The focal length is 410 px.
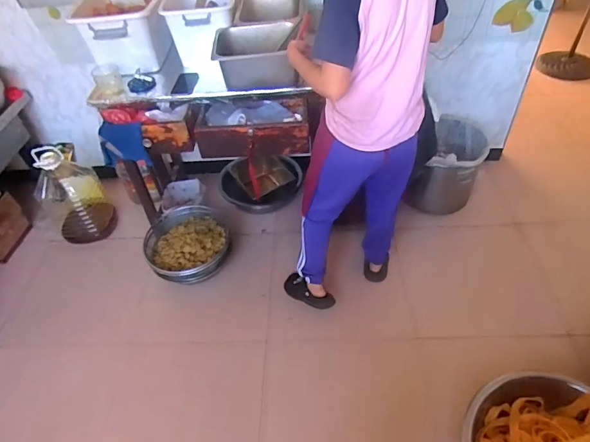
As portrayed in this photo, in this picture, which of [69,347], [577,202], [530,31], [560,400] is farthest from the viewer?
[577,202]

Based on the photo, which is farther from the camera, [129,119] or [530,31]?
[530,31]

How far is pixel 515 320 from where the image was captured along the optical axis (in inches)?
61.44

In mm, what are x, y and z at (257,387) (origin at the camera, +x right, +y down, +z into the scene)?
(-136, 604, 1471)

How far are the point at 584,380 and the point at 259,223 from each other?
1.364 m

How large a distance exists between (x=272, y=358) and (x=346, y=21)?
116.0 cm

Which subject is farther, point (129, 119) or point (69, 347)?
point (69, 347)

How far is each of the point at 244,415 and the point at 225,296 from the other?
19.93 inches

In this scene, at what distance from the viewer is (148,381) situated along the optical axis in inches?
58.61

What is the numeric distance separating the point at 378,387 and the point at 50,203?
1.632m

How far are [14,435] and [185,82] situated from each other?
4.683 ft

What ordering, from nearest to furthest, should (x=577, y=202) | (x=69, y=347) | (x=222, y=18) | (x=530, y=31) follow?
(x=222, y=18) → (x=69, y=347) → (x=530, y=31) → (x=577, y=202)

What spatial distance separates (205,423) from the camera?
139.8 cm

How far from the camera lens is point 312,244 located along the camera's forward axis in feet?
5.142

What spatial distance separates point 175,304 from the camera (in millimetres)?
1693

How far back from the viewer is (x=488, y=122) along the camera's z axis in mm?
2063

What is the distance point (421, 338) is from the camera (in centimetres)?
163.3

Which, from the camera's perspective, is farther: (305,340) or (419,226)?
(419,226)

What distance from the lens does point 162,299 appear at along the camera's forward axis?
1714 mm

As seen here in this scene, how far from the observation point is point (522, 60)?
1.903 m

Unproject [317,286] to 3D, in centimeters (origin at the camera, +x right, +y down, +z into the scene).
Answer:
(8.9, 26.1, 162.2)

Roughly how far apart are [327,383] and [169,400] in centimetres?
57.3

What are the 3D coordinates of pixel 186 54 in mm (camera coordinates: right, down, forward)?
(-402, -617, 1507)
